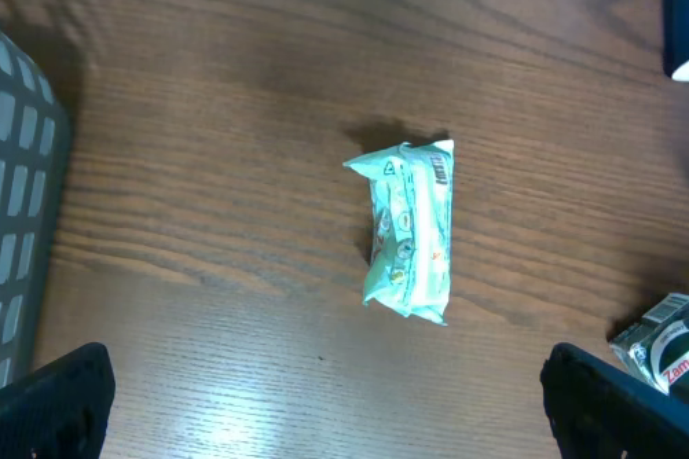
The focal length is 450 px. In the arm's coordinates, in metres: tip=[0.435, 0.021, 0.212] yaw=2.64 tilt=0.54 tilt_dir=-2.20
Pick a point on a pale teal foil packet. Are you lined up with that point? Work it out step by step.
Pale teal foil packet: pixel (407, 171)
Where the gripper would land: (297, 286)
Offset right in the image ≈ 0.068 m
Offset up in the image ≈ 0.076 m
Image right, in the arm's axes = (cos(yaw), sin(yaw)) = (cos(2.64), sin(2.64)) = (-0.877, 0.481)
Image up, in the arm's axes = (-sin(yaw), cos(yaw)) = (-0.481, -0.877)
Move = offset right × image right + offset up × image up = 0.068 × (-0.877, 0.481) + 0.076 × (-0.481, -0.877) = (-0.096, -0.034) m
Target = tip + move = (0.435, 0.021) + (-0.096, -0.034) = (0.339, -0.013) m
Distance to move = √((-0.096)² + (-0.034)²) = 0.102 m
Lined up (within 0.02 m)? 0.102 ≥ 0.02, so no
